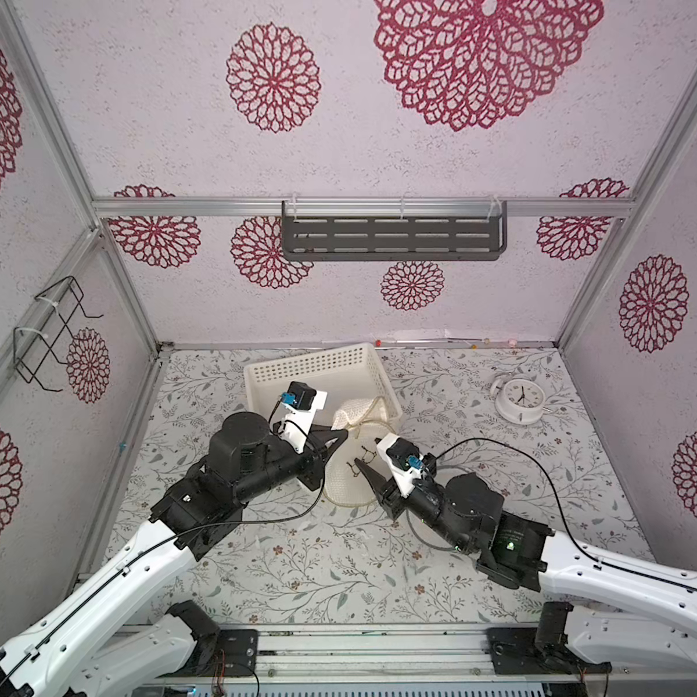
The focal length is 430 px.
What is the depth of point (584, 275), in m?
1.118
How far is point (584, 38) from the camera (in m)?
0.741
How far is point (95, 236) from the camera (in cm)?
94.7
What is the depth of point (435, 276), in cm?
113.6
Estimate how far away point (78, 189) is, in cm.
89.2
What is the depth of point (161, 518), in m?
0.492
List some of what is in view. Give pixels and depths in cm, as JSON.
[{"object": "aluminium base rail", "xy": [434, 654], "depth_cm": 76.4}, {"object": "white round alarm clock", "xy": [519, 401], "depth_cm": 105.9}]
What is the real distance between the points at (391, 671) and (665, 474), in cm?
68.1
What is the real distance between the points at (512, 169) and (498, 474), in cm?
66.3
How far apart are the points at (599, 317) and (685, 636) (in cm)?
82.4
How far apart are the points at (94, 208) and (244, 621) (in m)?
0.900
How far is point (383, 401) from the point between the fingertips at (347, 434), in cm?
9.4
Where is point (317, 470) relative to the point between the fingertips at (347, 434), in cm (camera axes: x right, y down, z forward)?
-4.2, 4.0, -9.1
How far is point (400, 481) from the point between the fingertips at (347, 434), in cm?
12.5
